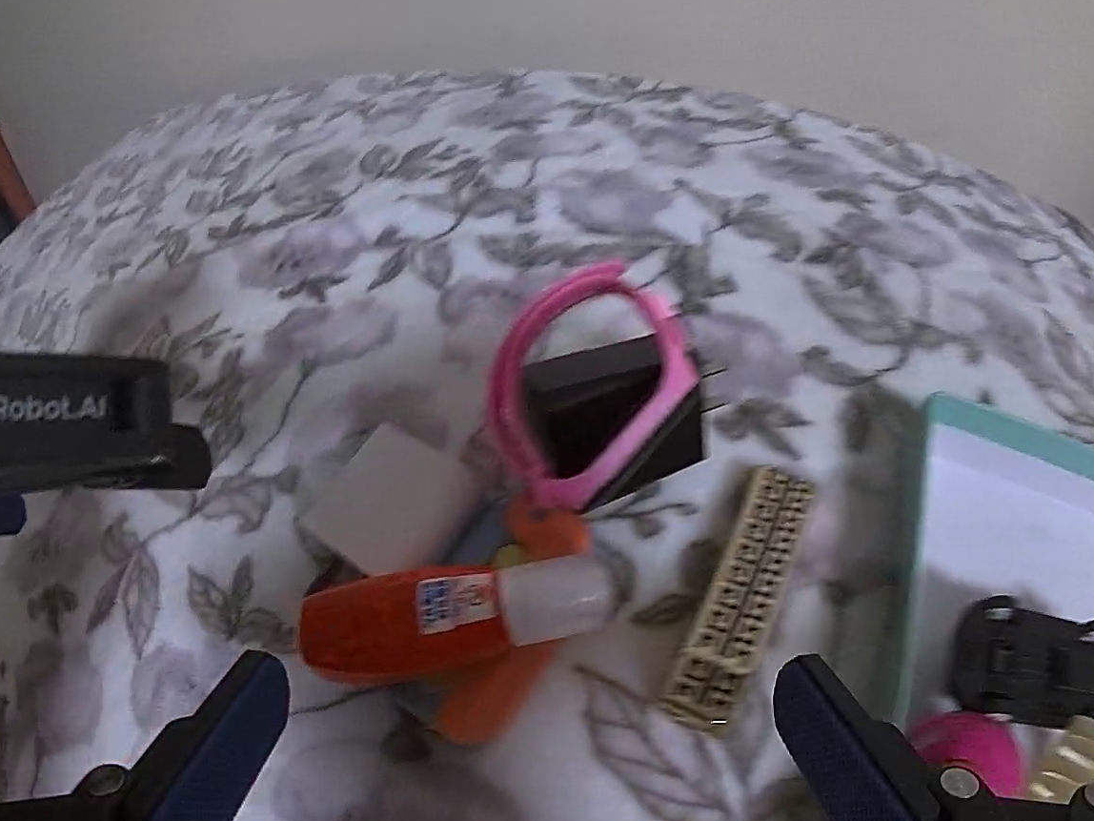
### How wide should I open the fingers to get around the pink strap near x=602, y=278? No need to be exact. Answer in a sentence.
Edge to edge, the pink strap near x=602, y=278 spans 6 centimeters.

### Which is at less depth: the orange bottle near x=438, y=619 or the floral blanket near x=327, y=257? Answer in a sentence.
Of the orange bottle near x=438, y=619 and the floral blanket near x=327, y=257, the shallower in depth is the orange bottle.

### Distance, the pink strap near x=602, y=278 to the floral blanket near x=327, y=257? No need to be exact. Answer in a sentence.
A straight line from the pink strap near x=602, y=278 to the floral blanket near x=327, y=257 would be 19 centimeters long.

